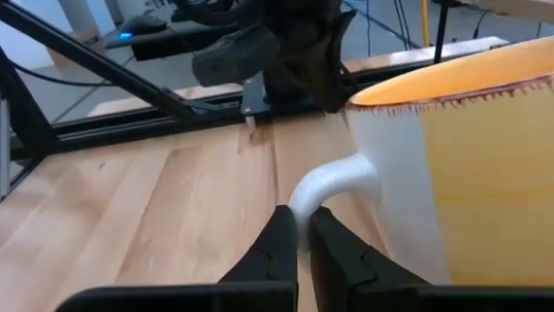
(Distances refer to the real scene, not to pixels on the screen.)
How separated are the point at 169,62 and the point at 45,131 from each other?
1.370ft

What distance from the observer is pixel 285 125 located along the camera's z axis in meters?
0.42

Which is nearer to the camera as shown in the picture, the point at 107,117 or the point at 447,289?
the point at 447,289

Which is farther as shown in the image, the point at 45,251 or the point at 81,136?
the point at 81,136

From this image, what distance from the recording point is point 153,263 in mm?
258

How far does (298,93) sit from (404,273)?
0.39 m

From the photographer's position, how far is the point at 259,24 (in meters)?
0.22

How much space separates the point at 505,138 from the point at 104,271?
0.949 feet

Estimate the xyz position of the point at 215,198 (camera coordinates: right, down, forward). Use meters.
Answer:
(-0.062, 0.043, 0.316)

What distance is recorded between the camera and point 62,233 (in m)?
0.31

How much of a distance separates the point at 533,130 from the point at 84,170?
45.2cm

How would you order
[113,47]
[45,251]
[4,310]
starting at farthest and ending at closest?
[113,47]
[45,251]
[4,310]

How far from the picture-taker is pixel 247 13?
21.3 centimetres

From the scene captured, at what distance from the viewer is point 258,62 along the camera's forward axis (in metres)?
0.19

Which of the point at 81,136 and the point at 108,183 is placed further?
the point at 81,136

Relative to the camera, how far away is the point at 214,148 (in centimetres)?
40.1

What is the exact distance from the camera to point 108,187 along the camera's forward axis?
36.3 cm

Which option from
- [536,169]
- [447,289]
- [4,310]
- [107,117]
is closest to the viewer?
[447,289]

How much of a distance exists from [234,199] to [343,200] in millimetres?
106

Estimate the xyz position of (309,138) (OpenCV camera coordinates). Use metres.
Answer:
(0.039, -0.021, 0.387)

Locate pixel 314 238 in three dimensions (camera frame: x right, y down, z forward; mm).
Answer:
(11, 24, 89)

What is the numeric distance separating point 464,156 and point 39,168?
511 millimetres

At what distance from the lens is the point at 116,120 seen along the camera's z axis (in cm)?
48.3
